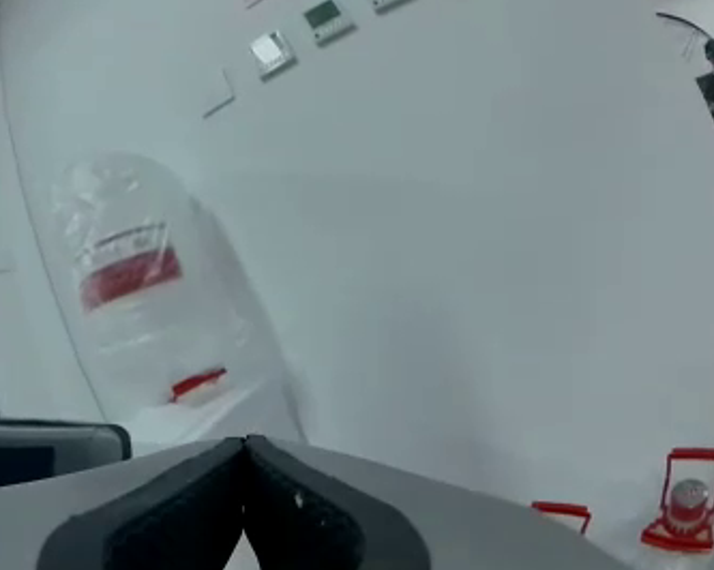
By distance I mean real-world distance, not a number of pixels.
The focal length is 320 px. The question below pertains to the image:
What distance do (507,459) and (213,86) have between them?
98.8cm

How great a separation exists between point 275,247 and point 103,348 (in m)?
0.378

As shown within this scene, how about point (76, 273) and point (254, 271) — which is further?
point (254, 271)

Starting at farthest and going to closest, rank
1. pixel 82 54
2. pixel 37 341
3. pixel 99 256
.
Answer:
pixel 37 341 → pixel 82 54 → pixel 99 256

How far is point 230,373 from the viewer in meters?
0.531

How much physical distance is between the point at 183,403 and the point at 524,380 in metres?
0.598

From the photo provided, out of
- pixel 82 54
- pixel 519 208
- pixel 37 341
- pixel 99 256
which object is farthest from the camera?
pixel 37 341

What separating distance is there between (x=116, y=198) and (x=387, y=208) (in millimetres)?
472

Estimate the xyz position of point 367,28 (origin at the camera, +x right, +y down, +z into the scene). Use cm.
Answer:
(5.5, -49.8, 56.1)

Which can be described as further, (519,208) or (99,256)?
(519,208)

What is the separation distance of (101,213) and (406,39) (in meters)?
0.642

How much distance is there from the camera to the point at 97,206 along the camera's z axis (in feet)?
1.313

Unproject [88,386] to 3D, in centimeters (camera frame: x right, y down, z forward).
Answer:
(-78.5, 32.7, 72.7)

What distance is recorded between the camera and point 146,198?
1.474 feet

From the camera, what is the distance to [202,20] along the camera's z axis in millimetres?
593

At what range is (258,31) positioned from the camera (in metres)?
0.583

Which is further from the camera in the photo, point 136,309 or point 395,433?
point 395,433

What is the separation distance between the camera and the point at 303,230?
24.45 inches

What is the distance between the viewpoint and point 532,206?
0.567 meters

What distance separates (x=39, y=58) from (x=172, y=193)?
3.552 ft

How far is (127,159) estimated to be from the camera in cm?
42.5

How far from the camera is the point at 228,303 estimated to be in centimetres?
55.7

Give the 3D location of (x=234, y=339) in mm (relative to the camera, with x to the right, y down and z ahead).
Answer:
(-216, 102, 552)
